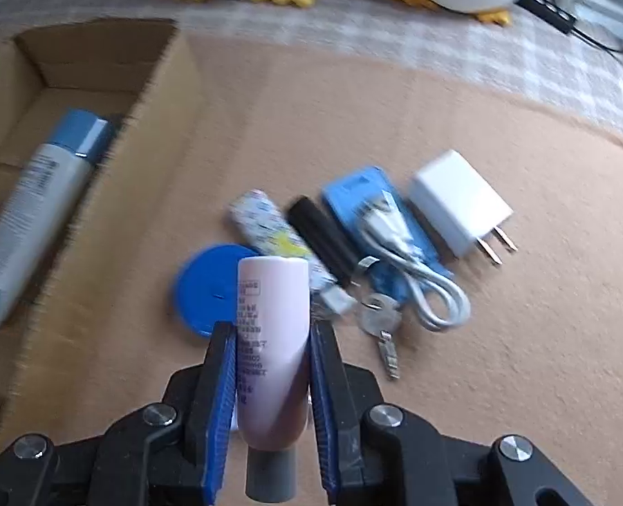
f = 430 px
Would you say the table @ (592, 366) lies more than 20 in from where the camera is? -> No
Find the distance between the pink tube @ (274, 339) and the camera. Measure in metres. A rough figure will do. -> ~0.11 m
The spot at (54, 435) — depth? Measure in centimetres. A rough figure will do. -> ~17 cm
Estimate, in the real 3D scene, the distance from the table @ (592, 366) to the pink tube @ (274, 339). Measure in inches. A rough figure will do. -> ~8 in
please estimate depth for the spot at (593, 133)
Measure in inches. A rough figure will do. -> ~10 in
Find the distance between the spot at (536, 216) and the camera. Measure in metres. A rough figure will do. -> ~0.23 m
